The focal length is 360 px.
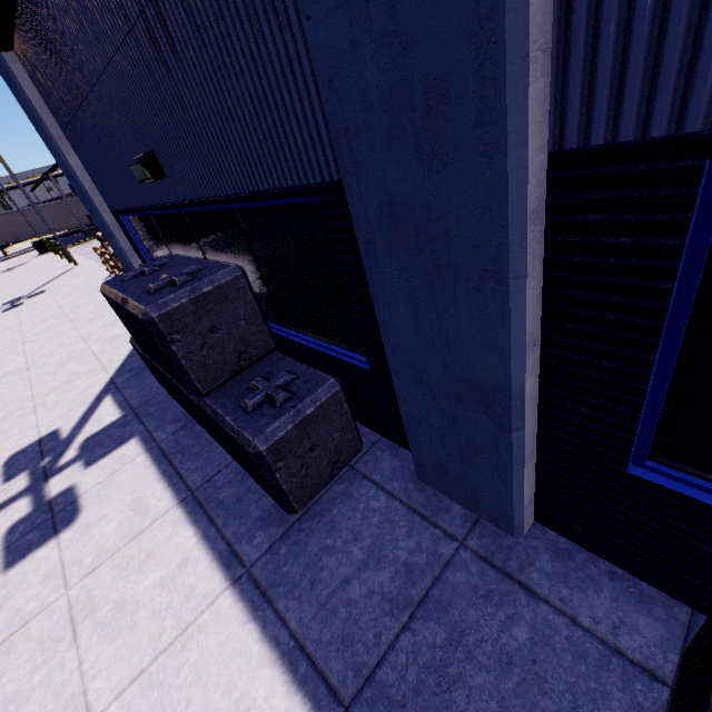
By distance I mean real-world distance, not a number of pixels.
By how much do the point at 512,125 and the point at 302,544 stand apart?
317 cm

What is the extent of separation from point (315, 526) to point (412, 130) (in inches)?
119

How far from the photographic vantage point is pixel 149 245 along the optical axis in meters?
6.71

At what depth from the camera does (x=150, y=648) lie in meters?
2.67

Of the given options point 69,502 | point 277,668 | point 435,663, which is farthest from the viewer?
point 69,502

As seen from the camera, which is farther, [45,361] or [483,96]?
[45,361]

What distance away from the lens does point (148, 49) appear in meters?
2.88

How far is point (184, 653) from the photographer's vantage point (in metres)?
2.58

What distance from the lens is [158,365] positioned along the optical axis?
14.5 ft

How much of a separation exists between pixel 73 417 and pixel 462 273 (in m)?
6.73

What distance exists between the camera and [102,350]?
26.2ft

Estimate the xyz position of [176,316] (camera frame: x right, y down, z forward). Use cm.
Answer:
(-153, -34, 304)

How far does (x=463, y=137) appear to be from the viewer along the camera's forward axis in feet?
4.38

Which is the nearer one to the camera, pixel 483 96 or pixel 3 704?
pixel 483 96

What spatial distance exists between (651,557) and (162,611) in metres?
3.50

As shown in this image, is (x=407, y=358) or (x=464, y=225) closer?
(x=464, y=225)

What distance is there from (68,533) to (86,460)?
1241mm

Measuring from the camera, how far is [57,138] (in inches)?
241

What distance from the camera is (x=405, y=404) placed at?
2691 millimetres

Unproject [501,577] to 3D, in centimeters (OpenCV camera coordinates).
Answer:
(101, 154, 247)

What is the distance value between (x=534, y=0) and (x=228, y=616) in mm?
3771

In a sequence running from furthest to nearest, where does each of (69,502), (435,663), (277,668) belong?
(69,502) → (277,668) → (435,663)

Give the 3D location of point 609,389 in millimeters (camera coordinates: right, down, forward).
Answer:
(1216, 163, 1710)
